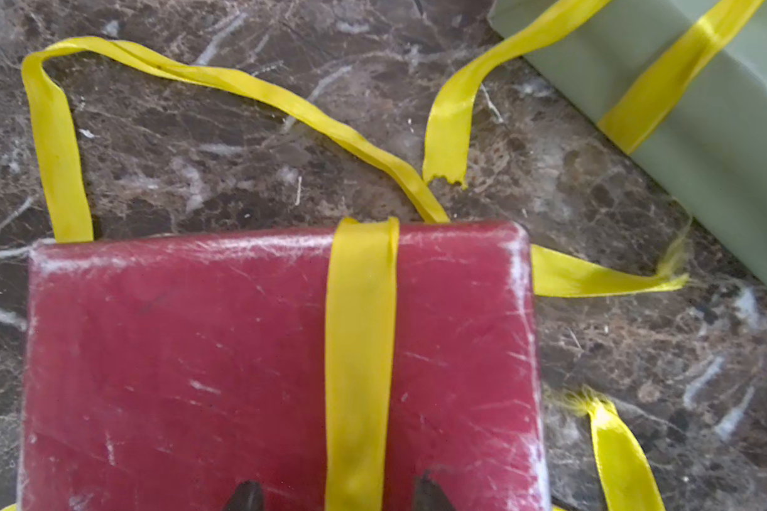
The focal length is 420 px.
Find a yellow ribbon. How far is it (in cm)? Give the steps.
Position in the image: (359, 306)
Edge pixels: (326, 430), (386, 432)
Size in the image = sqrt((386 - 326)^2 + (432 - 430)^2) = 60 px
Physical size: about 1.4 cm
Distance = focal length * physical size / size in the image = 420 * 1.4 / 60 = 9.8 cm
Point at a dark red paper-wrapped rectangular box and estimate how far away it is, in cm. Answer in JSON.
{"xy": [174, 344], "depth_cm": 10.5}
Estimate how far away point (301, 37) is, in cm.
19.8
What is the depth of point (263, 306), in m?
0.105
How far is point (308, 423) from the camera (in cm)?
10.1
